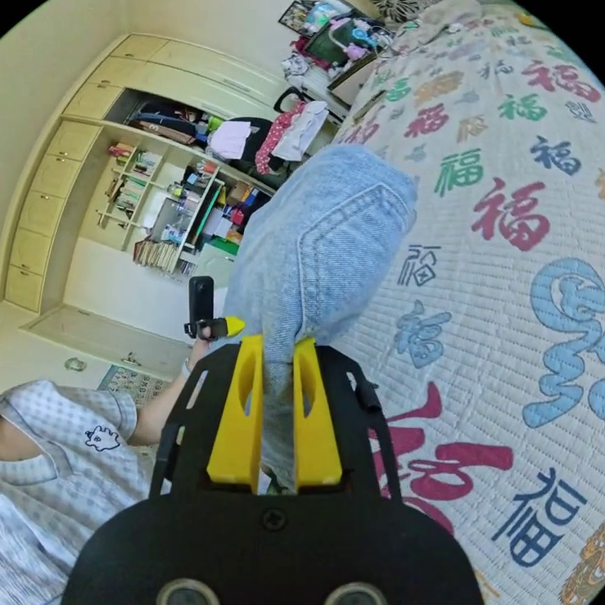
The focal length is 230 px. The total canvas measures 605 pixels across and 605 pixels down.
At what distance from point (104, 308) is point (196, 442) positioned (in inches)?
129.89

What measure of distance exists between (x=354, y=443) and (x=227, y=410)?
0.044 meters

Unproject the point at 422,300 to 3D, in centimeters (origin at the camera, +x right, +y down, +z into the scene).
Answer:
(16.7, -0.8, 30.1)

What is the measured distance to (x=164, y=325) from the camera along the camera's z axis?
8.616 ft

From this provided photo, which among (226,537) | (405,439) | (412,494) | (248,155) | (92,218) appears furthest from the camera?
(92,218)

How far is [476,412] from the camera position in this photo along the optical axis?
18.6 centimetres

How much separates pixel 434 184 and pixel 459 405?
0.355 m

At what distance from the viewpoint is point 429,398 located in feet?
0.776

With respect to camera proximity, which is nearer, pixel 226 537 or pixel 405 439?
pixel 226 537

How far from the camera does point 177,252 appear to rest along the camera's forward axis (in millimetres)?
2101

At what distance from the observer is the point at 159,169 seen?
2166 millimetres

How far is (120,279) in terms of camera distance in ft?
7.475

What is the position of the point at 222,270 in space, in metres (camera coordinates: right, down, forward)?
(-0.815, -0.345, 2.280)

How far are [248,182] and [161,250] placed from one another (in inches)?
43.55

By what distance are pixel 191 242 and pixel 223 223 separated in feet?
1.506

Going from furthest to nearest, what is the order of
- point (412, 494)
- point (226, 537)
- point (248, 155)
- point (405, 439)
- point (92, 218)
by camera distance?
1. point (92, 218)
2. point (248, 155)
3. point (405, 439)
4. point (412, 494)
5. point (226, 537)

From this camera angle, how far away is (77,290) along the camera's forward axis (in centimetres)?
205.1

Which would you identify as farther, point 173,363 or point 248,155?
point 173,363

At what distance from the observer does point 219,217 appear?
2436mm

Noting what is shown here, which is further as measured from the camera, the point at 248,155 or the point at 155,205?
the point at 155,205

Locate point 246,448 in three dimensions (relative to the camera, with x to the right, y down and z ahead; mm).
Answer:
(-16, 43, 58)

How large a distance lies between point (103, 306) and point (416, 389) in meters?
3.313

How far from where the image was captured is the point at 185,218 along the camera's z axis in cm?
215.7
